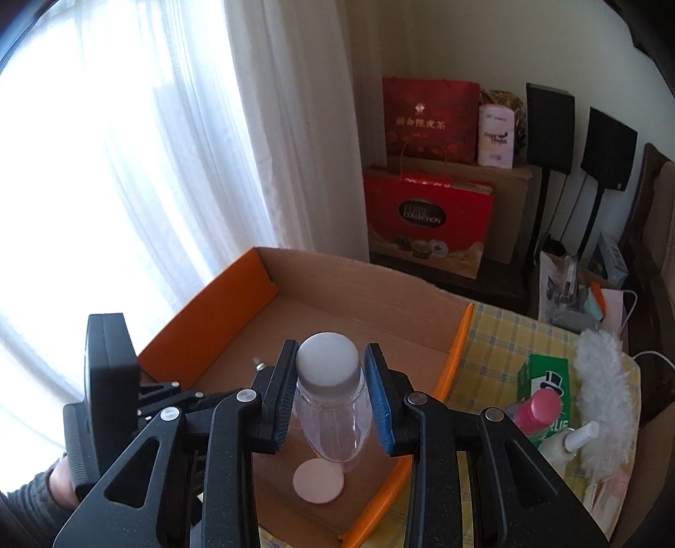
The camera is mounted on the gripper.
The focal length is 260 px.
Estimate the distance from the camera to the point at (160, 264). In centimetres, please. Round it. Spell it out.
Thirty-seven centimetres
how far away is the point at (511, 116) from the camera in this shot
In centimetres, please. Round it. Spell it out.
Forty-one centimetres
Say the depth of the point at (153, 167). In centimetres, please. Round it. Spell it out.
Twenty-eight centimetres
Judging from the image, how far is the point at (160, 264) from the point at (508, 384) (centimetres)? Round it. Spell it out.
Fifty-three centimetres
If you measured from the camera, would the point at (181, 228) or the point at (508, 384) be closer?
The point at (508, 384)
